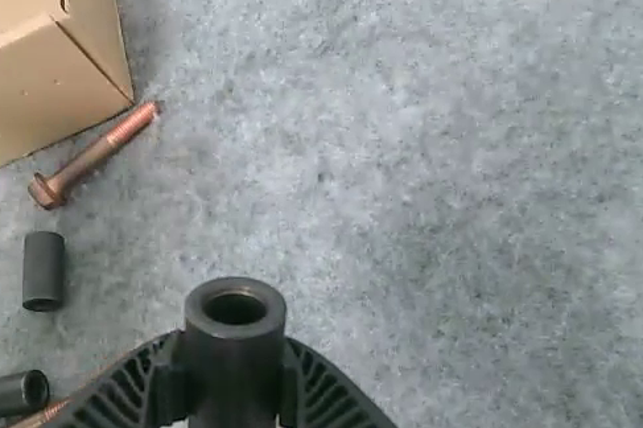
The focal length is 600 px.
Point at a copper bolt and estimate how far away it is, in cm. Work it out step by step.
Location: (50, 190)
Endpoints: (35, 198), (151, 122)
Apparent size = √((151 - 35)² + (198 - 122)²) = 139 px
Actual size ≈ 6.7 cm
Depth = focal length · actual size / apparent size = 600 · 6.7 / 139 = 28.9 cm
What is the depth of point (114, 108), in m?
0.301
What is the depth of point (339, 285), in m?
0.239
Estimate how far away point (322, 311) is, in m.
0.237
